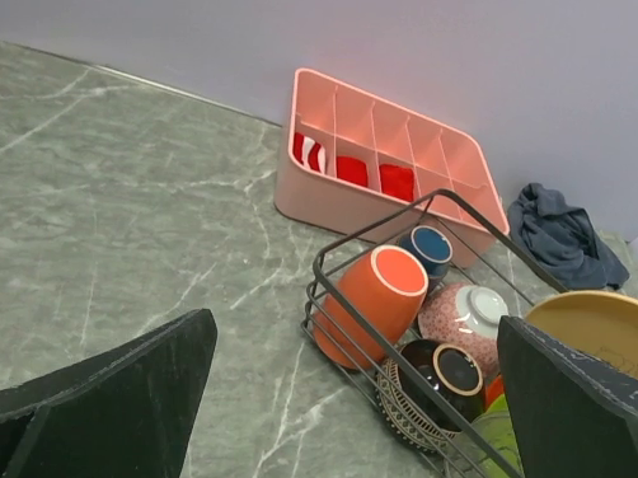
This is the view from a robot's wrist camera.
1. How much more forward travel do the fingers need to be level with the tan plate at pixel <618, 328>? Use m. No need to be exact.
0.18
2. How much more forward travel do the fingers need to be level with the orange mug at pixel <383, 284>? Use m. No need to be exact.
0.17
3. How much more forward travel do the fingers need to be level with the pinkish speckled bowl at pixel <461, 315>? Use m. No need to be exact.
0.21
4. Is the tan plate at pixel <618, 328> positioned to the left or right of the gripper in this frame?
right
